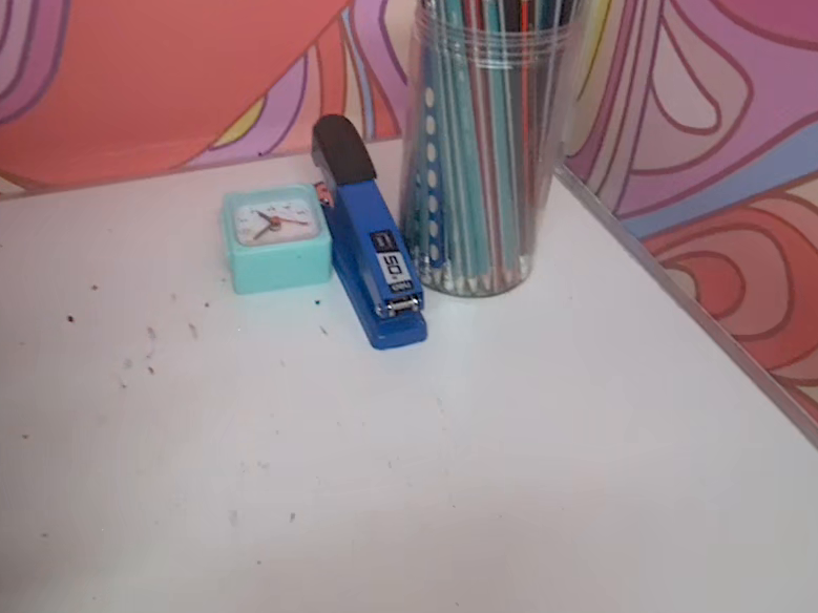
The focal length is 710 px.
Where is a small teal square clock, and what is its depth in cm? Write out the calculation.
Location: (277, 233)
Edges: (225, 246), (328, 230)
Size in the image = √((328 − 225)² + (246 − 230)²) = 104 px
True size ≈ 6.4 cm
Depth = focal length × true size ÷ size in the image = 710 × 6.4 ÷ 104 = 43.7 cm
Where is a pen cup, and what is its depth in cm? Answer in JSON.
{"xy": [487, 76], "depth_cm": 34.3}
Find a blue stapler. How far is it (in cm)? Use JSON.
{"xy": [369, 251], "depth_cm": 40.7}
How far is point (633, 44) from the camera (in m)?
0.482
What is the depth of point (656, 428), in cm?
36.2
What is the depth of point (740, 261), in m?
0.419
